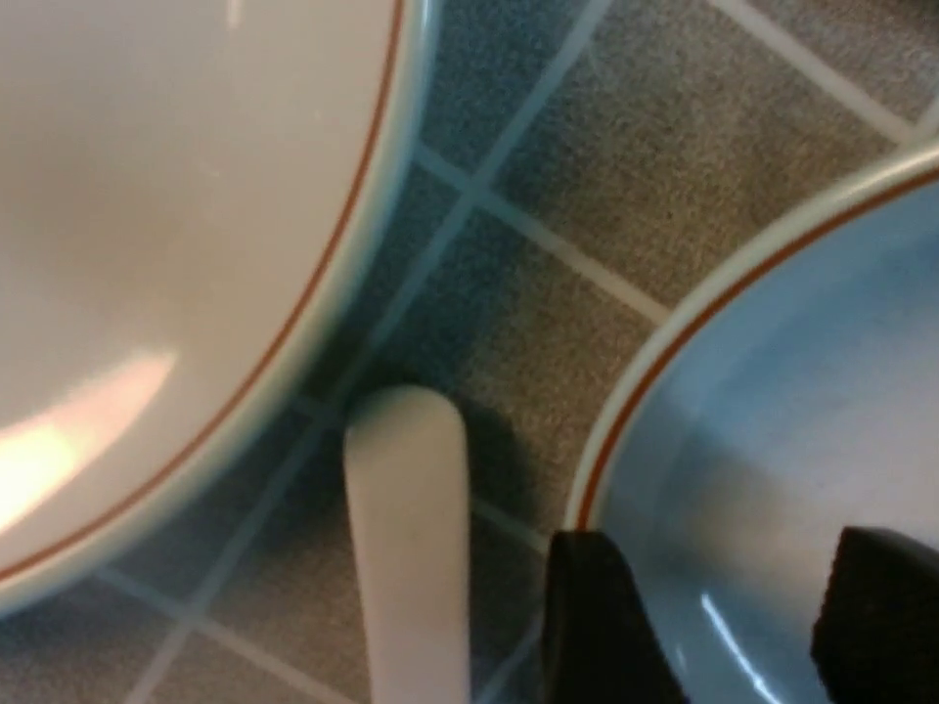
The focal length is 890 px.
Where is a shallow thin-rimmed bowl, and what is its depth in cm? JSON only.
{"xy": [805, 418], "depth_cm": 13.2}
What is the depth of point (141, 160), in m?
0.111
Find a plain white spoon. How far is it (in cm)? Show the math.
Pixel: (406, 461)
Edge pixels: (355, 547), (467, 544)
Apparent span = √((467 − 355)² + (547 − 544)²) = 112 px
True span ≈ 1.6 cm
Depth = focal length × true span ÷ apparent span = 890 × 1.6 ÷ 112 = 12.7 cm
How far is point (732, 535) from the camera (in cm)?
13.7
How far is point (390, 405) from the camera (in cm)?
12.3
